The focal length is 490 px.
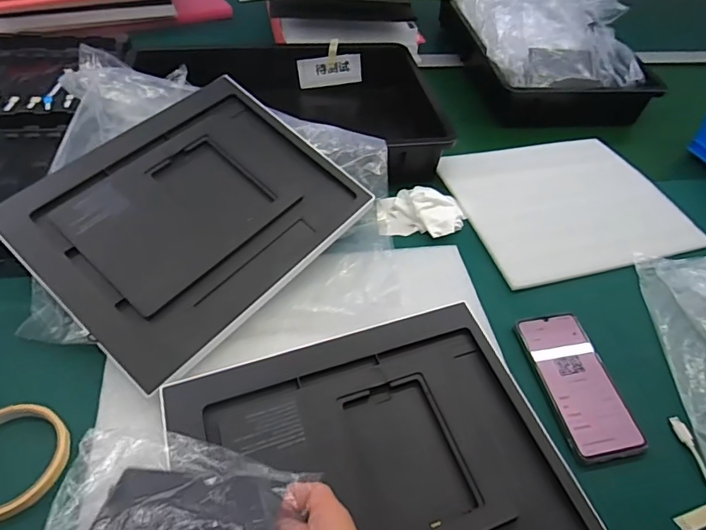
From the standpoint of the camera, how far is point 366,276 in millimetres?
510

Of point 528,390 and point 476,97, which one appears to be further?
point 476,97

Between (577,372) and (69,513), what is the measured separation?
1.465 ft

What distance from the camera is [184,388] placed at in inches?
17.09

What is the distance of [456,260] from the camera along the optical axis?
0.570 m

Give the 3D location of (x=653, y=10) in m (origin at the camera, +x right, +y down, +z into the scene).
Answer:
(0.837, -0.707, 1.289)

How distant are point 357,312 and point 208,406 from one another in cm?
15.9

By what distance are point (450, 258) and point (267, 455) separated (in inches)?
11.66

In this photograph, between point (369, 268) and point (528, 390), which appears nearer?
point (528, 390)

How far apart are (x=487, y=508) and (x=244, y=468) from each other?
19.0 cm

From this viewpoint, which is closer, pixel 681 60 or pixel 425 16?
pixel 425 16

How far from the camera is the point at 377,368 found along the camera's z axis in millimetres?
453

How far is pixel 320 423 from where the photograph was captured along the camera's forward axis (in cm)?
41.8

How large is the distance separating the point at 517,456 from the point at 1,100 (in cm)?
78.8

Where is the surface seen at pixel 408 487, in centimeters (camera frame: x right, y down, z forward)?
(4.5, 17.7, 39.6)

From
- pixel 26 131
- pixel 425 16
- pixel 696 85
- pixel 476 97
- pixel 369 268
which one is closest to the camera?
pixel 369 268

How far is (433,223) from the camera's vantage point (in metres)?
0.593

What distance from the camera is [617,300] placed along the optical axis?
55.2 centimetres

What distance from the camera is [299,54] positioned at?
0.775m

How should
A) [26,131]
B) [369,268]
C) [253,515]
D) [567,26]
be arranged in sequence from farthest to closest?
1. [567,26]
2. [26,131]
3. [369,268]
4. [253,515]

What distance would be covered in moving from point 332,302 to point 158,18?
712mm

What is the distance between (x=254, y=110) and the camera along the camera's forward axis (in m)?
0.578

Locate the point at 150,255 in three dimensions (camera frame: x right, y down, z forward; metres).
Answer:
(-0.197, -0.010, 0.481)
